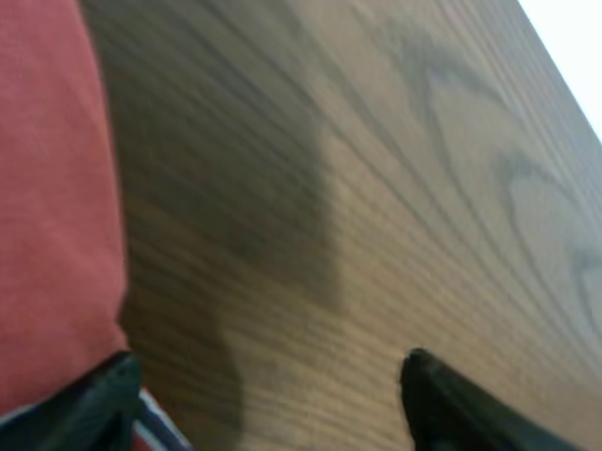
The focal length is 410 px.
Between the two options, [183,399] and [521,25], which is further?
[521,25]

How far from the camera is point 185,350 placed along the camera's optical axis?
0.116m

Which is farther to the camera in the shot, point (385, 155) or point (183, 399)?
point (385, 155)

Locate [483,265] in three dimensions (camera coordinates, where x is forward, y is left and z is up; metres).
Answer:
(0.218, -0.093, -0.021)

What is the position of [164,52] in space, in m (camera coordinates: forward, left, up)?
(0.114, 0.039, 0.049)

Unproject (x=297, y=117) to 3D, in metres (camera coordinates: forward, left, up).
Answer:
(0.144, 0.002, 0.038)

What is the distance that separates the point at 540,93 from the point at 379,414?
220 mm

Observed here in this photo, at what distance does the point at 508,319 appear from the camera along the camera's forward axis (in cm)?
23.4

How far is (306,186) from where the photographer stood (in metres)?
0.146

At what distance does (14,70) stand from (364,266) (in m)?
0.127

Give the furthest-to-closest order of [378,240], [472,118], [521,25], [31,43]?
[521,25], [472,118], [378,240], [31,43]

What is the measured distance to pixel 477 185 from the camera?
21.7 centimetres

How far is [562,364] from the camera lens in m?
0.275

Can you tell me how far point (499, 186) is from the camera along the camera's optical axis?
231 millimetres

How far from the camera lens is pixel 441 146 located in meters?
0.198

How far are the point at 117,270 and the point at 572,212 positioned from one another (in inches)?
11.81

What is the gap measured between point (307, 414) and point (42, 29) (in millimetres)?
137

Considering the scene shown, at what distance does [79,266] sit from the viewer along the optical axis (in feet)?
0.297

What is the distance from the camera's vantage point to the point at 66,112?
9.0 cm

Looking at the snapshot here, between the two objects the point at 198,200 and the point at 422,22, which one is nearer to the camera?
the point at 198,200

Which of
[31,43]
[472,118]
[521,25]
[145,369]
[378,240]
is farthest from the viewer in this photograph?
[521,25]

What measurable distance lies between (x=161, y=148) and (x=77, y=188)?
0.028 metres

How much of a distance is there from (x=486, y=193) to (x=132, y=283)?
0.185 metres
